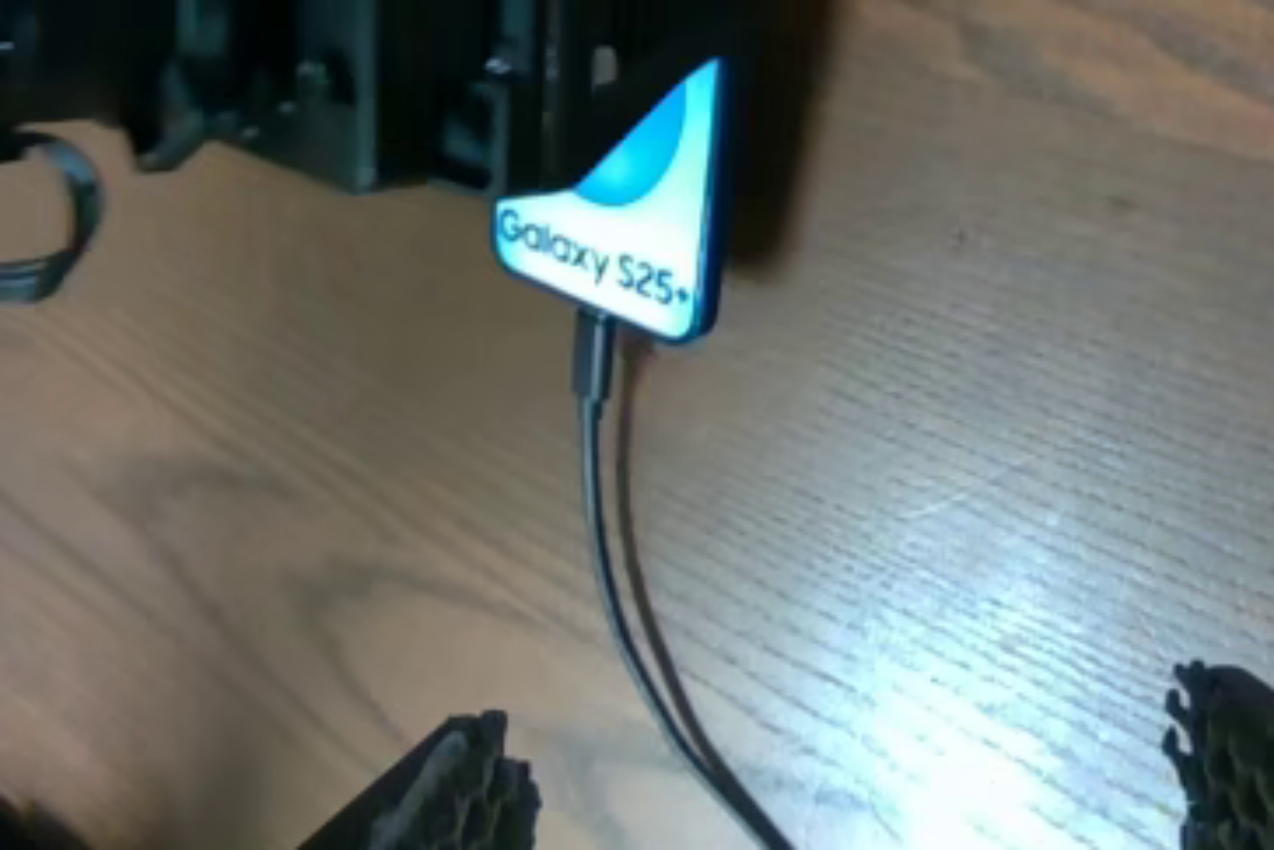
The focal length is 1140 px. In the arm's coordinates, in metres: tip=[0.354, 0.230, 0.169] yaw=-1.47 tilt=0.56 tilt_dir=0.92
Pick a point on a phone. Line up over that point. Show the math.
Phone: at (614, 239)
Spot straight below the gripper: (1141, 489)
Error right in the picture ~ -0.113 m
Error up in the picture ~ 0.056 m
Picture right, in the arm's axes = (cos(yaw), sin(yaw)) = (cos(-1.47), sin(-1.47)) = (0.101, -0.995)
Picture up, in the arm's axes = (-sin(yaw), cos(yaw)) = (0.995, 0.101)
Move = error right * picture right + error up * picture up = -0.113 * (0.101, -0.995) + 0.056 * (0.995, 0.101) = (0.044, 0.118) m
New position = tip + move = (0.354, 0.230) + (0.044, 0.118) = (0.398, 0.348) m
Distance to move = sqrt(0.044**2 + 0.118**2) = 0.126 m
Lined up before moving (within 0.02 m)? 0.126 >= 0.02, so no
